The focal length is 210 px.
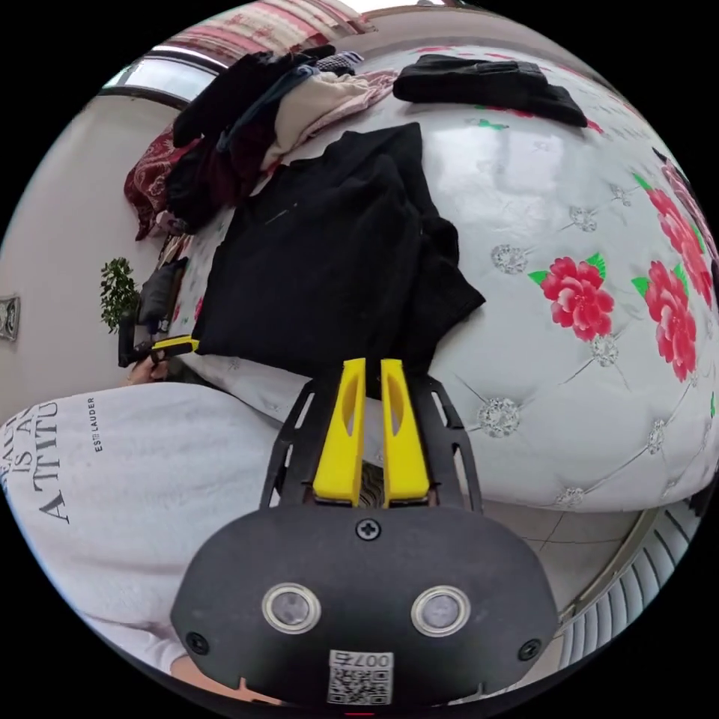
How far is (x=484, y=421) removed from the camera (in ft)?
0.597

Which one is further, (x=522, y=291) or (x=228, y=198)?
(x=228, y=198)

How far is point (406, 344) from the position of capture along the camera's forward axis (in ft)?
0.707

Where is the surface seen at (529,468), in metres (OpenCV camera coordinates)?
(0.170, 0.102, 0.156)

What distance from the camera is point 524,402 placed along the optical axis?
6.48 inches

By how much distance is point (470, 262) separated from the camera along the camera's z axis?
200 millimetres

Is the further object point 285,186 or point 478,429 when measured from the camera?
point 285,186

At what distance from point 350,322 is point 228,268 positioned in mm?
385

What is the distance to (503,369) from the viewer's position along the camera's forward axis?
178mm

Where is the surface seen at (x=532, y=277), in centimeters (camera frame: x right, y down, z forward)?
(18.2, -9.5, 16.7)

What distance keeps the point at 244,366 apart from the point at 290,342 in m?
0.162

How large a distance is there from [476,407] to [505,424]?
3.4 cm

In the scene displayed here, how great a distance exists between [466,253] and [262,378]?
0.352m

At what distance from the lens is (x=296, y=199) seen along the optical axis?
331mm

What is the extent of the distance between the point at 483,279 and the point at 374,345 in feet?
0.464

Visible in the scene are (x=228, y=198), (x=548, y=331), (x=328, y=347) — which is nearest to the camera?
(x=548, y=331)

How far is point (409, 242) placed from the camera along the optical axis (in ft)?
0.687

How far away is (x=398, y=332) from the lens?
216 millimetres

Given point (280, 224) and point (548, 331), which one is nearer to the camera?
point (548, 331)

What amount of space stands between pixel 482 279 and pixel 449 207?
114 mm

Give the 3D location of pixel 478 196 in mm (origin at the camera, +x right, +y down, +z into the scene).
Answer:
(151, -219, 192)

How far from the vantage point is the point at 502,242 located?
0.182 m

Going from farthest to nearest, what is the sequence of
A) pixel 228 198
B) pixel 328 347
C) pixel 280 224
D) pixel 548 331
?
pixel 228 198 > pixel 280 224 > pixel 328 347 > pixel 548 331
